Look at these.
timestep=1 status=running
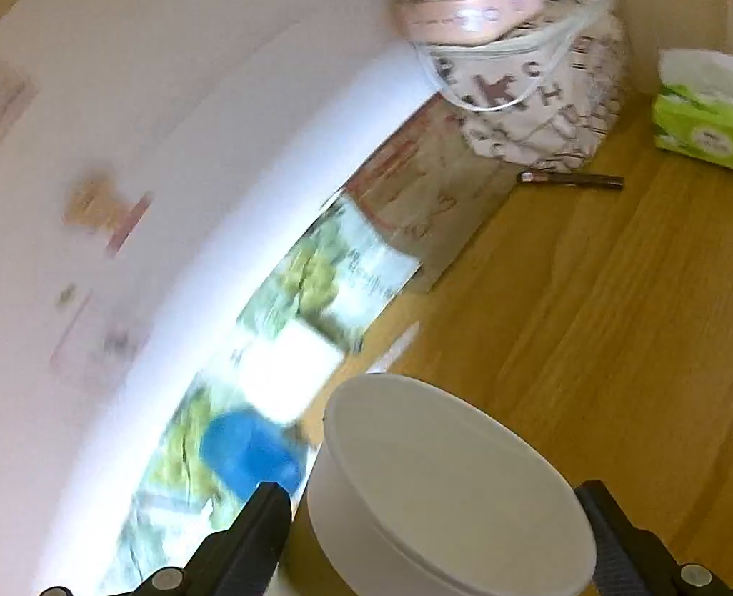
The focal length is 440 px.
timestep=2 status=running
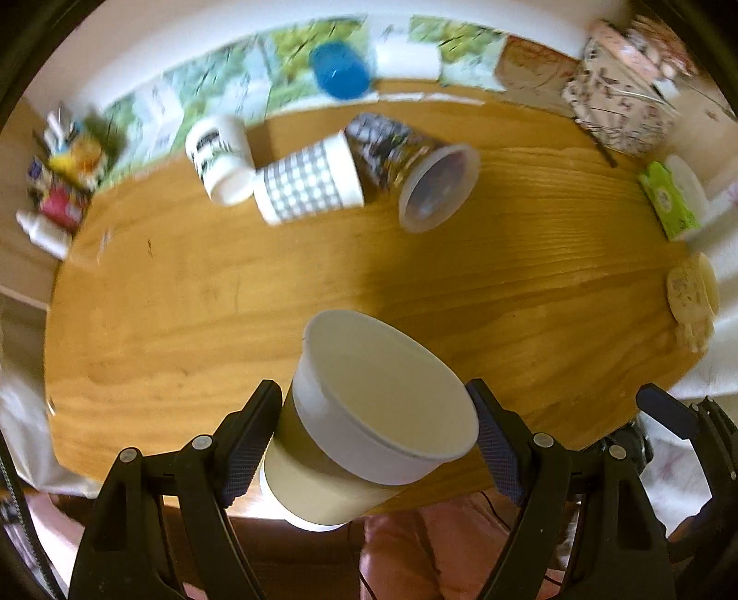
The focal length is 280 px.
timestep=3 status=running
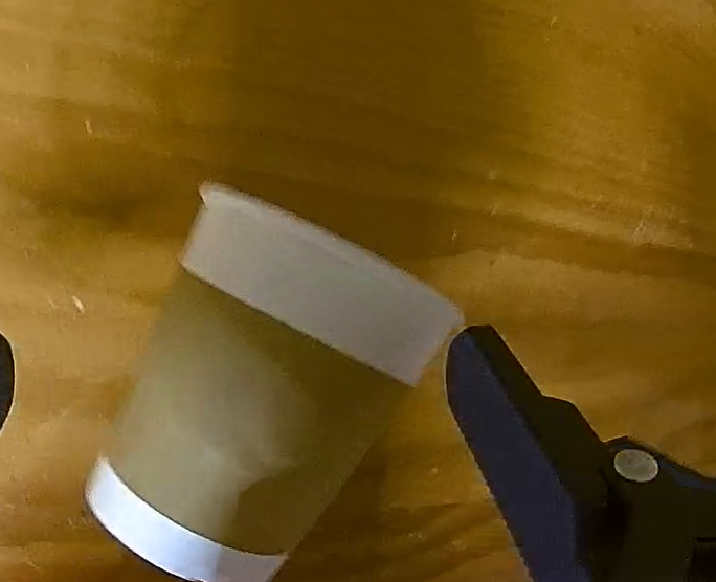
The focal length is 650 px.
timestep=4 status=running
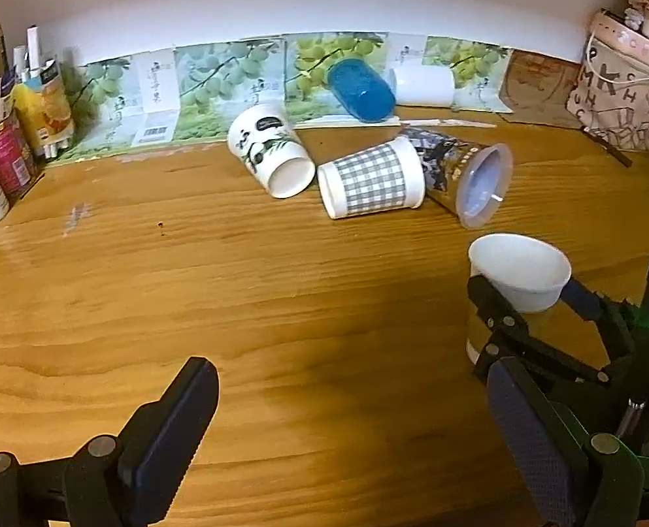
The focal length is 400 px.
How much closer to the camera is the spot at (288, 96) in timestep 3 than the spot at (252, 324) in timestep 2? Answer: 4 cm.
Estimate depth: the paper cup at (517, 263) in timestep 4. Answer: About 25 cm.
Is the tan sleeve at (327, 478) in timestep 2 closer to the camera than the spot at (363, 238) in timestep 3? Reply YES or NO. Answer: YES.
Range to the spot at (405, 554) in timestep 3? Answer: About 23 cm.
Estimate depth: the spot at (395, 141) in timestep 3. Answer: About 22 cm.
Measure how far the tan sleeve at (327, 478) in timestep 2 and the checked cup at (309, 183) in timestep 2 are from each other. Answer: About 20 cm.
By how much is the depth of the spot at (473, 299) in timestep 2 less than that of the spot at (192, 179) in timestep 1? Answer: 9 cm.
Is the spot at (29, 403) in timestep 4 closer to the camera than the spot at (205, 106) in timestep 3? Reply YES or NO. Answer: NO.
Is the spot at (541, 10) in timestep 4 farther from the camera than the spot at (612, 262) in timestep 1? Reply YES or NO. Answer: YES.
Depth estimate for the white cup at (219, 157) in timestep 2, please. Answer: About 22 cm.
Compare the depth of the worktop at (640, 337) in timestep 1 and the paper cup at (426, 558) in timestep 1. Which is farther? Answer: The worktop.
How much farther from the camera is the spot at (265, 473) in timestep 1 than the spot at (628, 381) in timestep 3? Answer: 9 cm.
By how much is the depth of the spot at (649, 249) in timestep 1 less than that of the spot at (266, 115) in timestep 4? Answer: 6 cm.
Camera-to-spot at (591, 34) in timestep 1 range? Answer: About 34 cm.
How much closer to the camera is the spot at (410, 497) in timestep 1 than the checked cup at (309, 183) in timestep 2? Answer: 13 cm.
